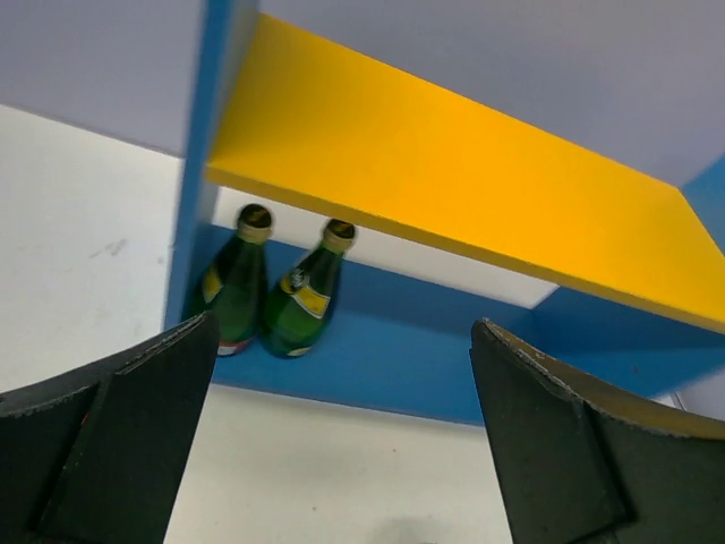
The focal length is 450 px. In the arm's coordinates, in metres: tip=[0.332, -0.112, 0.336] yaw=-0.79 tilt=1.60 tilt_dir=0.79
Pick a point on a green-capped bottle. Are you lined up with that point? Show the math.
Green-capped bottle: pixel (300, 303)
Where the gripper would land if it went straight down: (199, 523)
Offset right in the picture ≈ 0.034 m
Offset up in the picture ≈ 0.159 m
Picture right, in the arm's axes = (cos(yaw), sin(yaw)) = (cos(-0.79), sin(-0.79)) = (0.704, -0.710)
Picture up, in the arm's axes = (-sin(yaw), cos(yaw)) = (0.710, 0.704)
Move = offset right × picture right + offset up × picture up = 0.034 × (0.704, -0.710) + 0.159 × (0.710, 0.704) = (0.137, 0.088) m
Target = tip + move = (0.332, -0.112) + (0.137, 0.088) = (0.469, -0.024) m
Length of the move = √(0.137² + 0.088²) = 0.163 m
Lined up (within 0.02 m)? 0.163 ≥ 0.02, so no
